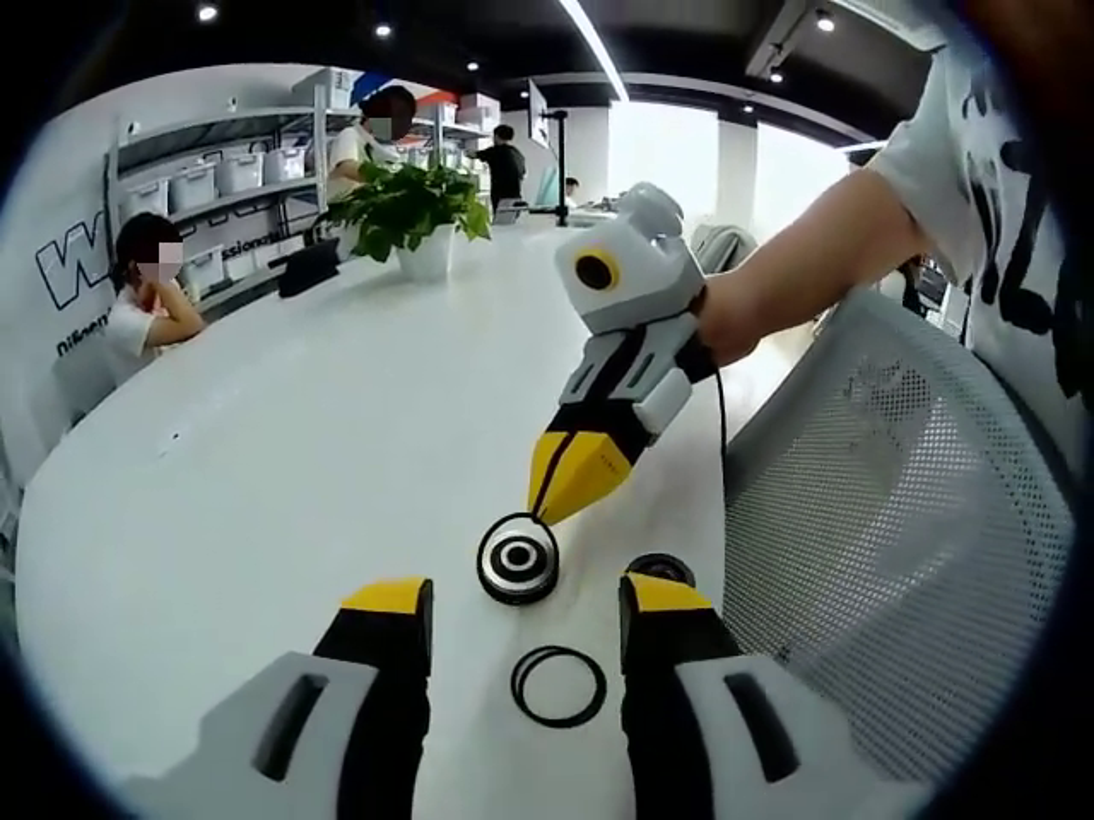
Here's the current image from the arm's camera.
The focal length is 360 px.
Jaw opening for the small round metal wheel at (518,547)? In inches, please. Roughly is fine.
2 in

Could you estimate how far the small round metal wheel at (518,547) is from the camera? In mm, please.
195 mm

